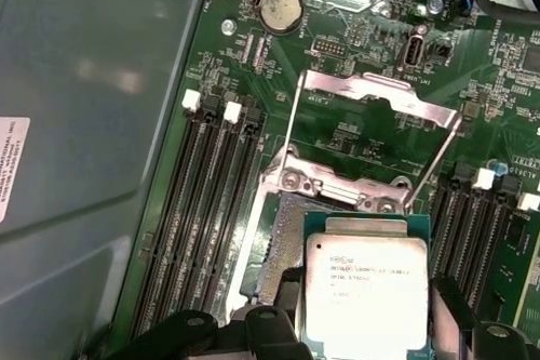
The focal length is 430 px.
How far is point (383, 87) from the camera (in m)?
0.152
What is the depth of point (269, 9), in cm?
20.9
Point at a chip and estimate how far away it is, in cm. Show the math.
Location: (536, 62)
Edges: (533, 73), (539, 46)
Apparent size = √((539 − 533)² + (73 − 46)²) = 28 px
Actual size ≈ 1.3 cm
Distance from the camera = focal length × actual size ÷ apparent size = 430 × 1.3 ÷ 28 = 20.0 cm
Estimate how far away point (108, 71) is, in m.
0.153
